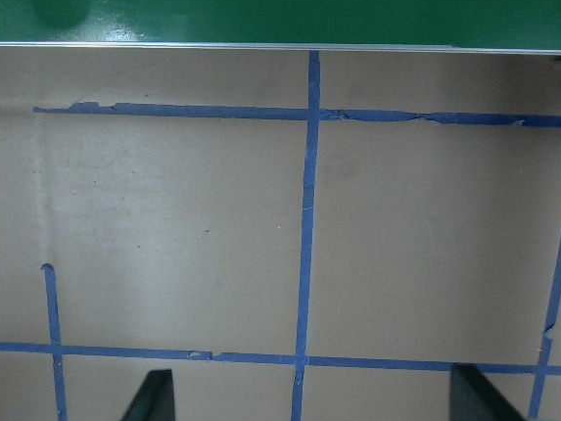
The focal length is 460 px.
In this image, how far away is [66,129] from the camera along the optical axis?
16.07 inches

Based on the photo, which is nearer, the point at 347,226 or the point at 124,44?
the point at 124,44

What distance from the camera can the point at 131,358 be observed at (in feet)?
1.50

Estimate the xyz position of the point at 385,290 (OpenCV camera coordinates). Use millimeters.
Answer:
(100, 77, 437)

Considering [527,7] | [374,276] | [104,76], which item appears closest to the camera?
[527,7]

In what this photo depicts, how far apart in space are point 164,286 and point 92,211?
0.10 m

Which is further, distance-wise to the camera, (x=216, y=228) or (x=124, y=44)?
(x=216, y=228)

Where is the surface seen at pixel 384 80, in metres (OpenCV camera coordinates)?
(0.089, -0.112, 0.394)

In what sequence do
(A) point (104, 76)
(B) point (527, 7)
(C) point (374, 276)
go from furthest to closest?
1. (C) point (374, 276)
2. (A) point (104, 76)
3. (B) point (527, 7)

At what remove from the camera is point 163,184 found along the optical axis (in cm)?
41.8

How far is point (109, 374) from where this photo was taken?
0.46 meters

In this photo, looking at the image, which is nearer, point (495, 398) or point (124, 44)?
point (495, 398)

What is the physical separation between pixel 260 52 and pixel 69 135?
18.8 centimetres

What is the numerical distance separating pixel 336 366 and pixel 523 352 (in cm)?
18.4

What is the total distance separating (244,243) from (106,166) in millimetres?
145

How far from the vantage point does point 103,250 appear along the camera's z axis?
433mm

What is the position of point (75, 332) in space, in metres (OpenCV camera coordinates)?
(-0.205, 0.122, 0.453)

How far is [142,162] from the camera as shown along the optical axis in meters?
0.41

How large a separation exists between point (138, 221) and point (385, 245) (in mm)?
232

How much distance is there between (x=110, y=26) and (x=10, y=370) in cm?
36.5

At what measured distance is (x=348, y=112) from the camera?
15.78 inches

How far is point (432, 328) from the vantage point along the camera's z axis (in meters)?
0.45

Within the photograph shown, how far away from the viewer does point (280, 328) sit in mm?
448
